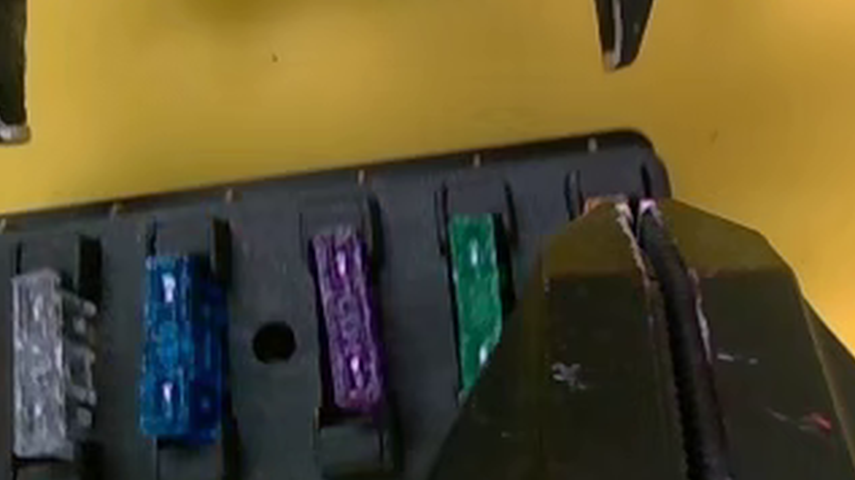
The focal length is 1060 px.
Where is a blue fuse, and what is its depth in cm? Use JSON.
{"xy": [182, 378], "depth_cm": 11.7}
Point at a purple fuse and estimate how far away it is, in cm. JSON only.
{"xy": [338, 254], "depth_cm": 12.3}
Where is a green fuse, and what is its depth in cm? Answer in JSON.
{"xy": [476, 262], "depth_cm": 12.2}
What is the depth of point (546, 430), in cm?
6.4
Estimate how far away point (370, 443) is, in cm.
11.5
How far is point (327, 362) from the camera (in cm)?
12.0
